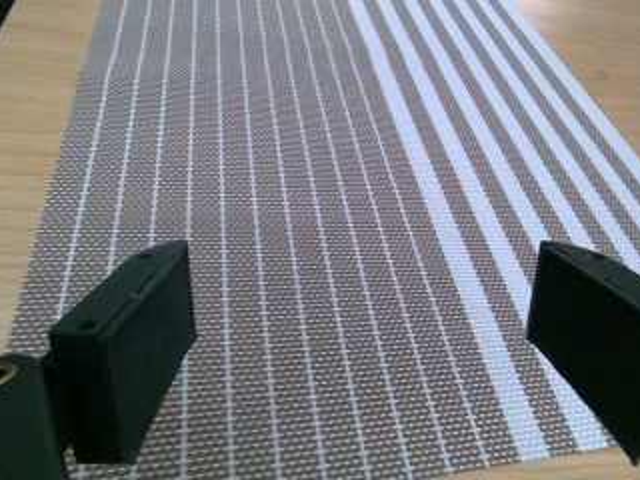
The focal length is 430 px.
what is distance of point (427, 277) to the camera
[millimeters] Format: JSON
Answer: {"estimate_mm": 170}
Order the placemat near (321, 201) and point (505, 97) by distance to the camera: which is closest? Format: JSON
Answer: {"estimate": "placemat near (321, 201)"}
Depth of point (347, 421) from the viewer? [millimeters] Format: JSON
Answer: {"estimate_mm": 132}
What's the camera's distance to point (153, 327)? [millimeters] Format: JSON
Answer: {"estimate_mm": 77}
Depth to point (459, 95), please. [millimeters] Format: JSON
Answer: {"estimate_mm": 250}
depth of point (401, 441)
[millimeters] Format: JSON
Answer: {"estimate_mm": 132}
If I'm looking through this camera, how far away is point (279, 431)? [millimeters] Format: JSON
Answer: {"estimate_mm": 127}
